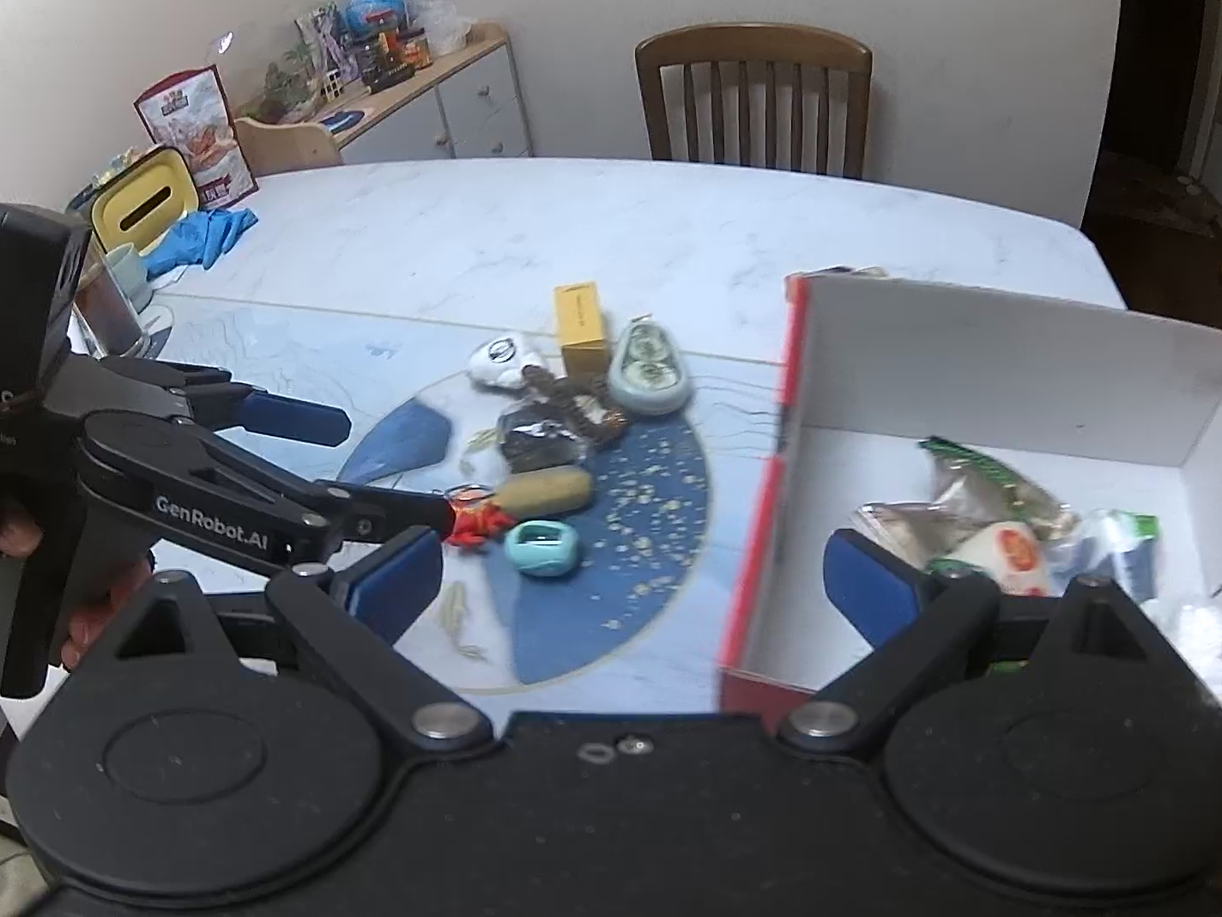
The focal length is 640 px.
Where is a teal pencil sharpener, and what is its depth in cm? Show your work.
Location: (543, 550)
Edge pixels: (541, 520), (541, 577)
Span in the image = 577 - 520 = 57 px
Physical span: about 3.1 cm
Depth = focal length * physical span / span in the image = 640 * 3.1 / 57 = 34.8 cm
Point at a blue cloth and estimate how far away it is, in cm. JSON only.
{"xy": [200, 236], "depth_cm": 69.1}
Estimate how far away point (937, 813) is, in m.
0.041
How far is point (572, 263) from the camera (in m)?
0.556
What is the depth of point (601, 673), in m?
0.288
